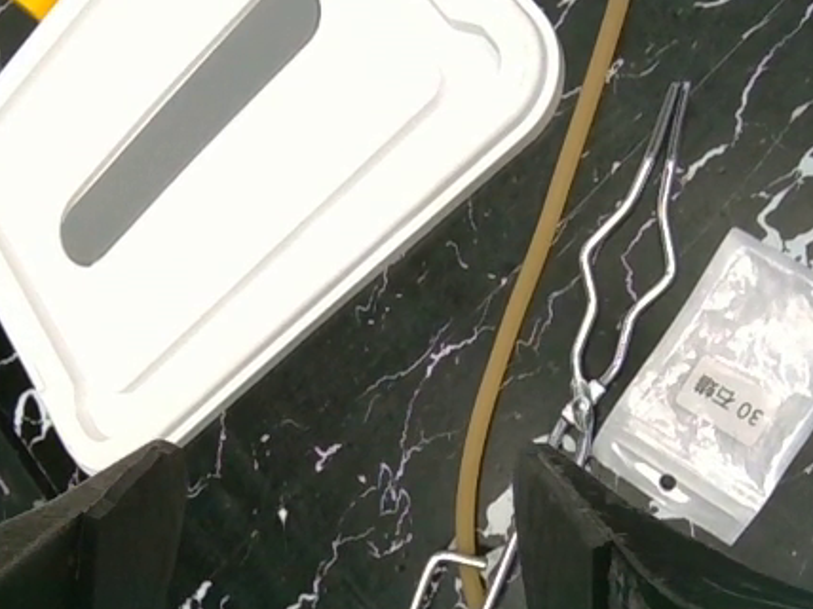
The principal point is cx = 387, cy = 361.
In the camera frame (x right, y up, z backward), what are the coordinates of the white packet if the origin is placed at the point where the gripper's fingertips meet? Use millimetres.
Answer:
(140, 27, -131)
the fingertips are the origin. camera axes are x right, y up, z backward. where is the white lid, in millimetres?
Answer:
(-37, 139, -200)
